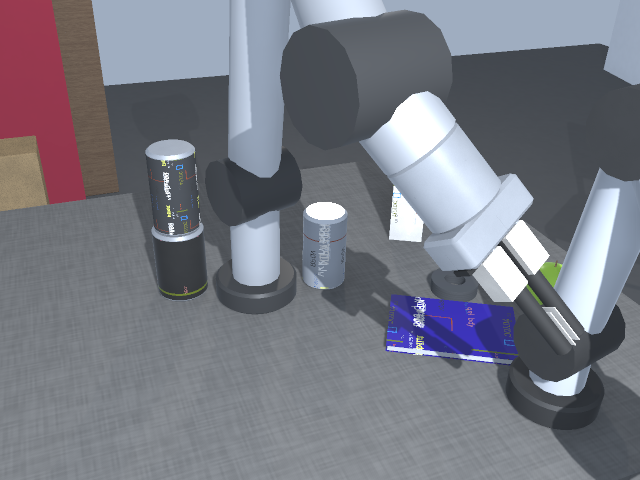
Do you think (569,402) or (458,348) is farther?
(458,348)

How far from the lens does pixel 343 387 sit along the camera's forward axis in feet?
2.707

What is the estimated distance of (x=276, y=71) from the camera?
0.792 m

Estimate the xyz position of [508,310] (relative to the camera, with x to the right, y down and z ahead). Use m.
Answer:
(0.275, 0.103, 0.958)

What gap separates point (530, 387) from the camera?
78.2cm

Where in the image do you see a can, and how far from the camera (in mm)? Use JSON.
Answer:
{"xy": [180, 265], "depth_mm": 940}

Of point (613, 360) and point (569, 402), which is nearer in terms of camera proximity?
point (569, 402)

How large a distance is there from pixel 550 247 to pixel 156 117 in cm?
364.1

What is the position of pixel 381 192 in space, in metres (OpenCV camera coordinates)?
(0.123, -0.095, 1.312)

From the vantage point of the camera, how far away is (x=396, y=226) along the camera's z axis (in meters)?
1.134

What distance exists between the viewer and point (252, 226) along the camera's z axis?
0.905 meters

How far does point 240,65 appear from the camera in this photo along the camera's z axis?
0.784 m

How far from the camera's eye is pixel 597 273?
0.676m

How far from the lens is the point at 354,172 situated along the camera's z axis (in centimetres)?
139.3

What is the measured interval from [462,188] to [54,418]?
1.821 feet

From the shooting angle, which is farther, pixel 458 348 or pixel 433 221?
pixel 458 348

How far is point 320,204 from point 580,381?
1.434 ft

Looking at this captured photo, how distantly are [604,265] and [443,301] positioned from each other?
0.330 m
